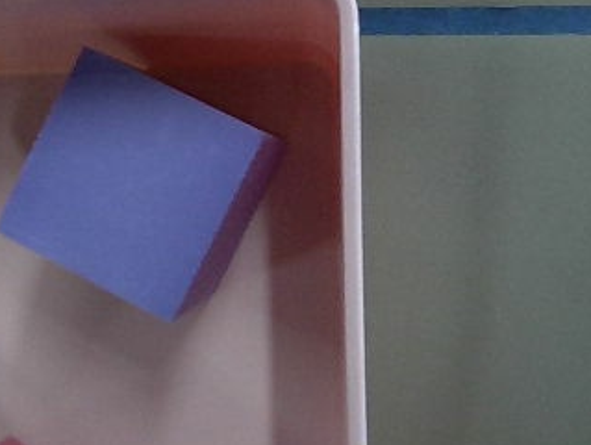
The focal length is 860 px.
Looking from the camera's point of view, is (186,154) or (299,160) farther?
(299,160)

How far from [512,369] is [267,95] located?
0.422 ft

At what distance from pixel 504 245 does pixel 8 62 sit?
7.26 inches

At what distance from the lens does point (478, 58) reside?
298 millimetres

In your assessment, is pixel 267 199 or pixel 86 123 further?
pixel 267 199

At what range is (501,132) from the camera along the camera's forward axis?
0.981ft

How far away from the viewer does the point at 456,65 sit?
0.299 meters

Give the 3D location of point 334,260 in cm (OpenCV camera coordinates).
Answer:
(1.4, 1.3, 30.5)

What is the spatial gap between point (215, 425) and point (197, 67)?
128 mm

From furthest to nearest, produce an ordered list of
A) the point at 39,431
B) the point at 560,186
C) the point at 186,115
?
the point at 39,431 → the point at 560,186 → the point at 186,115

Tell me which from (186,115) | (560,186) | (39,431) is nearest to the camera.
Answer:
(186,115)

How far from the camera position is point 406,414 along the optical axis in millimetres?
308

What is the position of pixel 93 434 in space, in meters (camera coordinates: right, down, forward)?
(-0.073, 0.076, 0.319)

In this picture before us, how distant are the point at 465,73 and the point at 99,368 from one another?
16.9 cm

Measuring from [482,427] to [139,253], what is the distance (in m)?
0.138

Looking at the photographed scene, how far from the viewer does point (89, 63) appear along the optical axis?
251 millimetres

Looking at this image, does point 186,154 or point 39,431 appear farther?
point 39,431

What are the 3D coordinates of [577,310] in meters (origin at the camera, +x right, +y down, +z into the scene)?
(0.098, 0.030, 0.300)

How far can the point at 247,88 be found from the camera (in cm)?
30.4

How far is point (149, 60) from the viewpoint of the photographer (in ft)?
0.964

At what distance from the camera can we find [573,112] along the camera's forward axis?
296 millimetres

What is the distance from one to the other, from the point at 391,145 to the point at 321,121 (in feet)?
0.087

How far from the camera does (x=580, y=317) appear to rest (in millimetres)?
300
